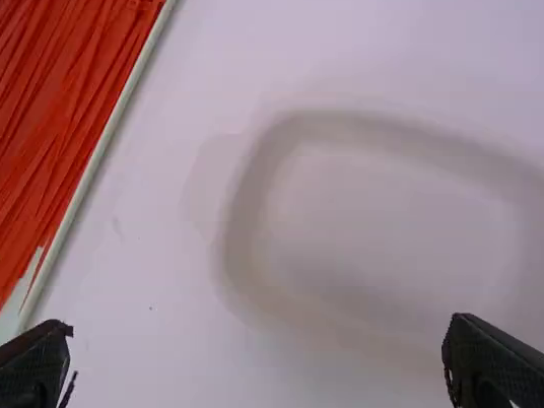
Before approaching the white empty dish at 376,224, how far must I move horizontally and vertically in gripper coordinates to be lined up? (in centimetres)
right 7.5, down 5.6
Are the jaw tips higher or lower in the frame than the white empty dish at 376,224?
lower
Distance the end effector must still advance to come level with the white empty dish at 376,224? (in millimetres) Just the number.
150
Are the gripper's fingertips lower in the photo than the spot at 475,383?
no
